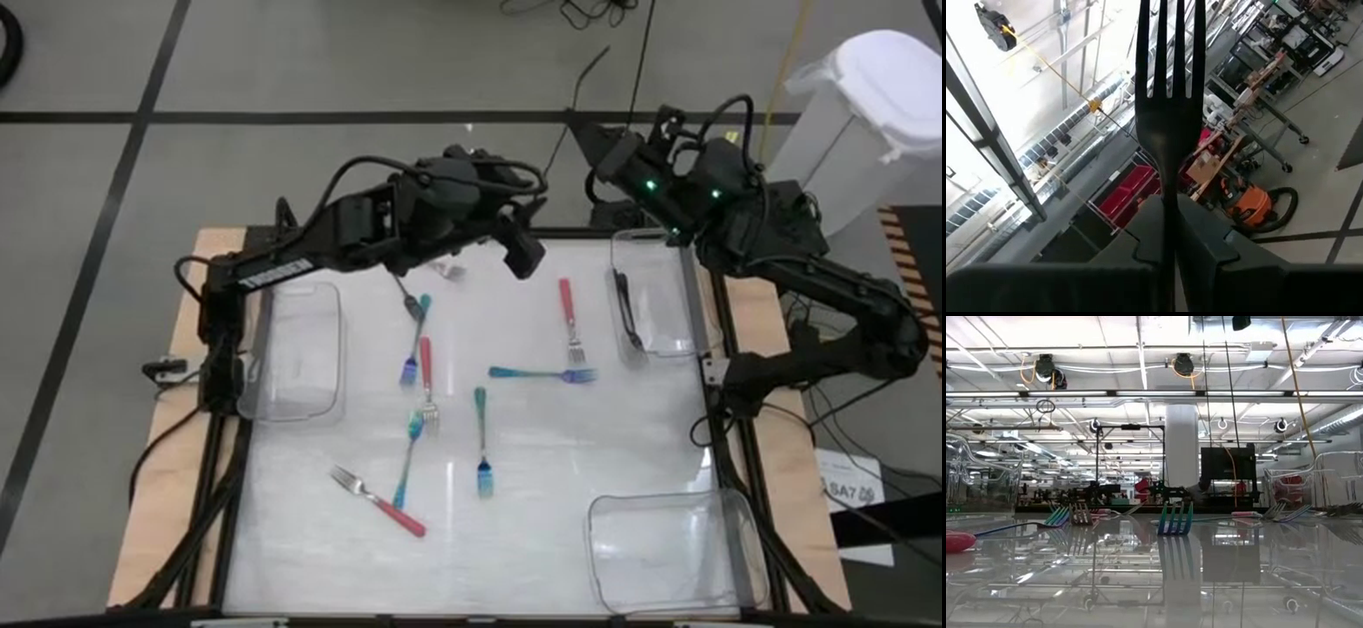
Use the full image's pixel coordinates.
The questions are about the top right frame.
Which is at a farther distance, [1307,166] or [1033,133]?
[1033,133]

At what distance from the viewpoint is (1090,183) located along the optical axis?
485.1cm

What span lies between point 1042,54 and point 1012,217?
8.668 ft

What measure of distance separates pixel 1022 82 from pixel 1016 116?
52.1 cm

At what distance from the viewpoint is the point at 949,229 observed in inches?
135.09

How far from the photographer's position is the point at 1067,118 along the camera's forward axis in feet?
13.769

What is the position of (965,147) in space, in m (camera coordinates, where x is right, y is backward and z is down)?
(-2.075, -2.946, -0.100)

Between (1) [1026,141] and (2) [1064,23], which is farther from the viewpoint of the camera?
(1) [1026,141]

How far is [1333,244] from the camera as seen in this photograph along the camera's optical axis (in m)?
2.093

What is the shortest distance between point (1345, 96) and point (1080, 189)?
421.6 centimetres

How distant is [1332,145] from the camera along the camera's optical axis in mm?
3223

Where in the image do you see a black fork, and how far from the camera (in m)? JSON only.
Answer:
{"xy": [1169, 121], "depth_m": 0.100}

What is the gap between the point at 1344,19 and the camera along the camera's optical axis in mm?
5715

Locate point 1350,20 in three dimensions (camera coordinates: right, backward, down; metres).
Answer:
(3.833, -5.690, -2.667)

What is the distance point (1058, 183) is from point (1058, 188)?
0.209 meters

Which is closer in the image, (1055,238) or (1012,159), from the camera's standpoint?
(1012,159)

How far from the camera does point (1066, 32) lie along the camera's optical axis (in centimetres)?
317.6

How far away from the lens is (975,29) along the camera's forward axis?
2233 mm
